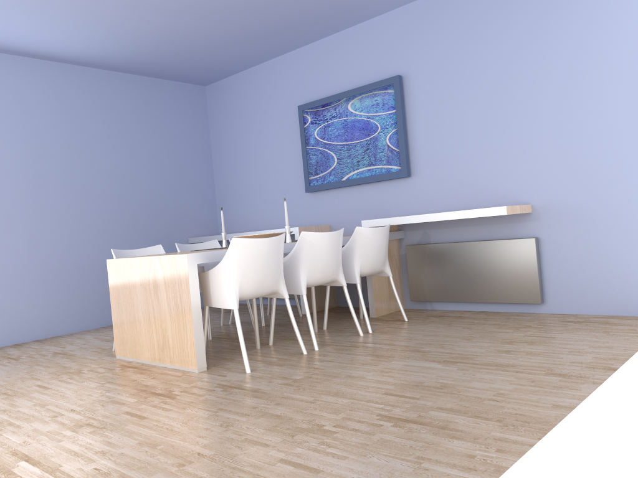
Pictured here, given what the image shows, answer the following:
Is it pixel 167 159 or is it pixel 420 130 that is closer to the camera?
pixel 420 130

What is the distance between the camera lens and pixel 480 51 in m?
4.43

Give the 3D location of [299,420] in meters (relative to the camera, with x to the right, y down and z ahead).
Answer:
(-0.08, 0.76, 2.31)

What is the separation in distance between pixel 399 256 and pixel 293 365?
2.07m

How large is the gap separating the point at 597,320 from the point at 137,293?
314 centimetres

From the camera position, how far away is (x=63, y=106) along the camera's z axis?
5.52 m

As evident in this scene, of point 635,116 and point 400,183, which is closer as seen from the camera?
point 635,116

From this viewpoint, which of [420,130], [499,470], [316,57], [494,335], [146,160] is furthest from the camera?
[146,160]

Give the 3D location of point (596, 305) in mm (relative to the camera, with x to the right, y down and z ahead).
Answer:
(1999, 482, 3980)

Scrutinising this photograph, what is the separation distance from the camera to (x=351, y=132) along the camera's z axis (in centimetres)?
527

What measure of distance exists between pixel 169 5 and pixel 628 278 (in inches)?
158

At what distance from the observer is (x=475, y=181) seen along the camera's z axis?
454cm

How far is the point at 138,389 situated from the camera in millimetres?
3048

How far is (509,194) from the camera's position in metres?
4.35

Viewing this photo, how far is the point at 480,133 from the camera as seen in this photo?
4.48 m

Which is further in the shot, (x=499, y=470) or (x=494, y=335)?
(x=494, y=335)

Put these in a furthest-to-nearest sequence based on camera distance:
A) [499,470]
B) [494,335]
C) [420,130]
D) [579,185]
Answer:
[420,130] → [579,185] → [494,335] → [499,470]

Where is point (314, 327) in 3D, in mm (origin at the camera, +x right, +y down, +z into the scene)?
(-36, 686, 4300)

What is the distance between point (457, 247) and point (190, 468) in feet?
10.5

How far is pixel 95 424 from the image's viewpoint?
2512 millimetres

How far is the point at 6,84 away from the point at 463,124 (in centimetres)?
417

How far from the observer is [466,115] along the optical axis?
4548 millimetres

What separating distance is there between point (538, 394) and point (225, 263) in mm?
1856
